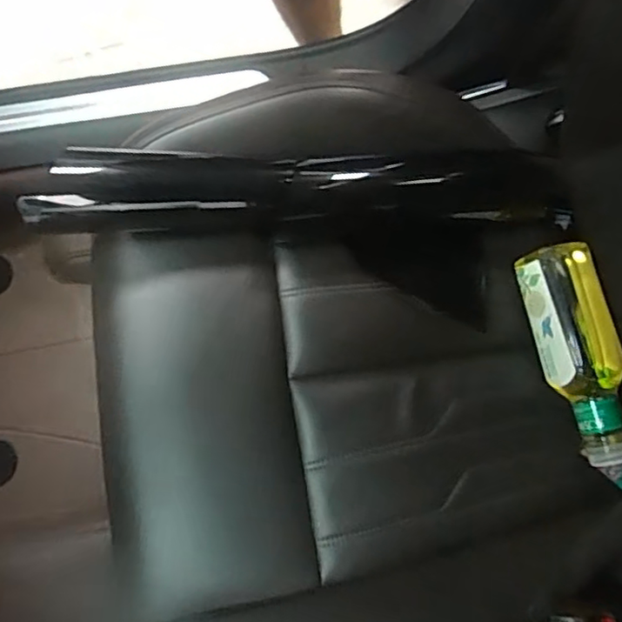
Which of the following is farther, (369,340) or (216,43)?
(216,43)

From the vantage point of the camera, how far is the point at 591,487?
54.9 centimetres

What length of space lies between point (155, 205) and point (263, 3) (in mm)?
836

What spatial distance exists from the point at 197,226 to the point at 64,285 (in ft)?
1.163

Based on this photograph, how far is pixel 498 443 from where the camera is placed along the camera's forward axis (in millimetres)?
545

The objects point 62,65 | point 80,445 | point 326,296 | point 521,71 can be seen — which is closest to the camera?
point 326,296

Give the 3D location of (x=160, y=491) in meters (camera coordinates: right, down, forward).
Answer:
(-0.125, 0.151, 0.519)

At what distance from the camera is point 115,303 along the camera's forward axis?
54.9 centimetres

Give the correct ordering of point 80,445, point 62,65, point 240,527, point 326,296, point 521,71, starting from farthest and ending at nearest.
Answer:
point 62,65
point 80,445
point 521,71
point 326,296
point 240,527

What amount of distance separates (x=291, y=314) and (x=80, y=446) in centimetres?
38.8

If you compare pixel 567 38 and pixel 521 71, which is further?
pixel 521 71

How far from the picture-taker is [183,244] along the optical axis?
0.545 meters

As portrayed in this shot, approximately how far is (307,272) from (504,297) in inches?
7.85

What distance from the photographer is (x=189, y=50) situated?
47.93 inches

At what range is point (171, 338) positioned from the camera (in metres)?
0.542

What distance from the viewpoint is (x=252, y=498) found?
0.512 metres

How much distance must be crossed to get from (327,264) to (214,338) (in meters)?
0.124

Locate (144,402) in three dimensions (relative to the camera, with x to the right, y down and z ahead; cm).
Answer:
(-14.3, 7.9, 53.5)

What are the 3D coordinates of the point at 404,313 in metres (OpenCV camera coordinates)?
(0.090, 0.002, 0.570)

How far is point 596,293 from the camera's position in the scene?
1.787 ft

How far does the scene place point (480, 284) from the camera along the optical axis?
59.2cm

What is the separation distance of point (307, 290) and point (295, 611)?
26.7cm
